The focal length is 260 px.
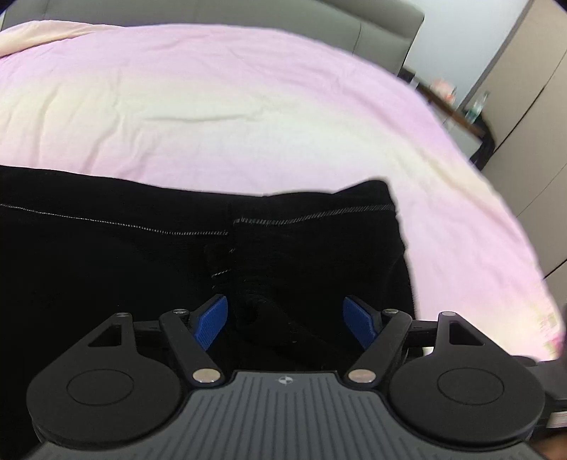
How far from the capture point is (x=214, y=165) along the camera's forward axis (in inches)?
12.05

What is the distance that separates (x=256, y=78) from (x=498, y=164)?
164.4cm

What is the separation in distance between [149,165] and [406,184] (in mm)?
422

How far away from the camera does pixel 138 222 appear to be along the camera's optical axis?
18.0 centimetres

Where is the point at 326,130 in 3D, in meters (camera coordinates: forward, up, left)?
(0.434, 0.191, -0.069)

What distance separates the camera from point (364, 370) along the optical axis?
61 millimetres

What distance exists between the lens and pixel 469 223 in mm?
465

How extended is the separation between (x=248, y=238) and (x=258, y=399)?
5.45 inches

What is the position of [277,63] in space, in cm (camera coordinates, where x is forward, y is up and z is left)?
(50.8, 40.7, 2.4)

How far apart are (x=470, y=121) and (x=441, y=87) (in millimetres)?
295

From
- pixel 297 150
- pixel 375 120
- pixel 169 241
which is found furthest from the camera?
pixel 375 120

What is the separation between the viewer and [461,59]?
110.3 centimetres

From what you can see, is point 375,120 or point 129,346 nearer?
point 129,346

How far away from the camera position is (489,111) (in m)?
1.21

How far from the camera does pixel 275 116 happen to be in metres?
0.40

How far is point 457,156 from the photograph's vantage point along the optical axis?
24.64 inches

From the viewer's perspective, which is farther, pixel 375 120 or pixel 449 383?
pixel 375 120
